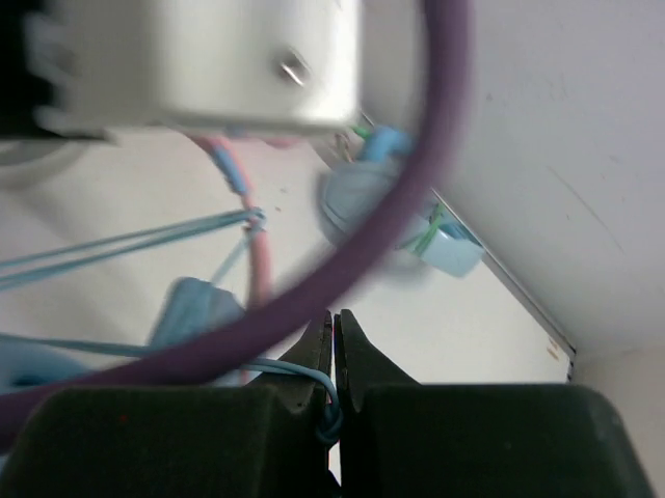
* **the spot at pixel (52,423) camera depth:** 32 mm
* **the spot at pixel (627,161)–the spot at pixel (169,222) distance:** 565 mm
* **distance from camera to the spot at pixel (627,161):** 527 mm
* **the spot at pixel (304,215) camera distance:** 495 mm
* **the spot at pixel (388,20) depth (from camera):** 555 mm
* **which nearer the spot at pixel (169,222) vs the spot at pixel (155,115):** the spot at pixel (155,115)
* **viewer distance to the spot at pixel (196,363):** 77 mm
